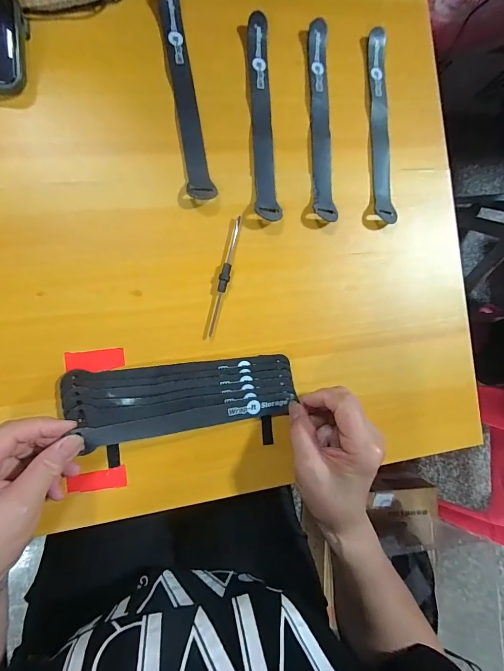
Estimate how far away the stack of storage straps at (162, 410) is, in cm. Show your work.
Edges: (62, 413), (295, 393)
True size ≈ 20.6 cm
Size in the image = √((295 - 62)² + (413 - 393)²) = 234 px
Focal length ≈ 340 px
Depth = focal length × true size / size in the image = 340 × 20.6 / 234 = 29.9 cm
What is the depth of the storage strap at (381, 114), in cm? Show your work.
Edges: (374, 28), (385, 223)
True size ≈ 19.7 cm
Size in the image = √((385 - 374)² + (223 - 28)²) = 195 px
Depth = focal length × true size / size in the image = 340 × 19.7 / 195 = 34.3 cm
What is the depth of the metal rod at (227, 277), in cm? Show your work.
Edges: (239, 216), (209, 338)
True size ≈ 11.7 cm
Size in the image = √((239 - 209)² + (338 - 216)²) = 126 px
Depth = focal length × true size / size in the image = 340 × 11.7 / 126 = 31.6 cm
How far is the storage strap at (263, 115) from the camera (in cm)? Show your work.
Edges: (256, 11), (268, 221)
True size ≈ 20.0 cm
Size in the image = √((268 - 256)² + (221 - 11)²) = 210 px
Depth = focal length × true size / size in the image = 340 × 20.0 / 210 = 32.4 cm
